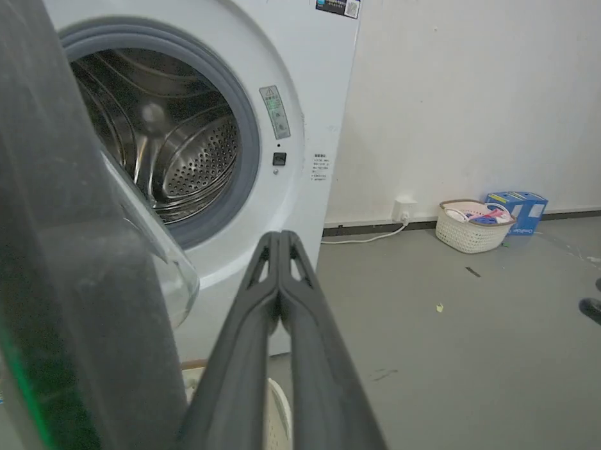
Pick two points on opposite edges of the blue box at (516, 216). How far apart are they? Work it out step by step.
True size ≈ 20.7 cm
Opposite edges: (516, 191), (516, 233)
Size in pixels = 233 − 191 = 42 px
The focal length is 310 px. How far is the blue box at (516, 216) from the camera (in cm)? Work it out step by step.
Distance from the camera = focal length × true size / size in pixels = 310 × 20.7 / 42 = 152.8 cm
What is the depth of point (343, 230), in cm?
130.4
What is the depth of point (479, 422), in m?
0.639
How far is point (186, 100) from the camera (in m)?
0.769
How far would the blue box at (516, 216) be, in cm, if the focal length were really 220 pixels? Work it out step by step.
Distance from the camera = focal length × true size / size in pixels = 220 × 20.7 / 42 = 108.4 cm
